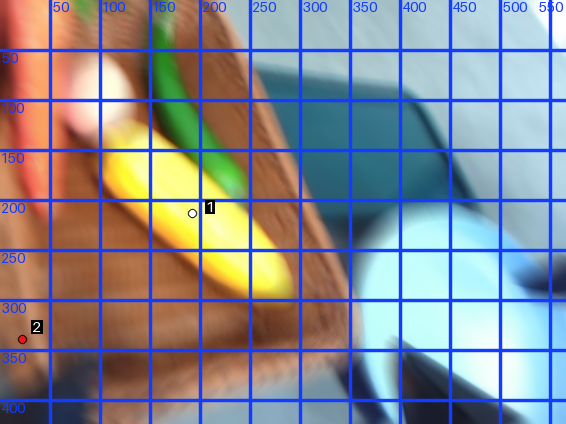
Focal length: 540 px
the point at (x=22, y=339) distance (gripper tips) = 14.3cm
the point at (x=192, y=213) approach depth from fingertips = 19.5cm
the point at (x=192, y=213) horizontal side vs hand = left
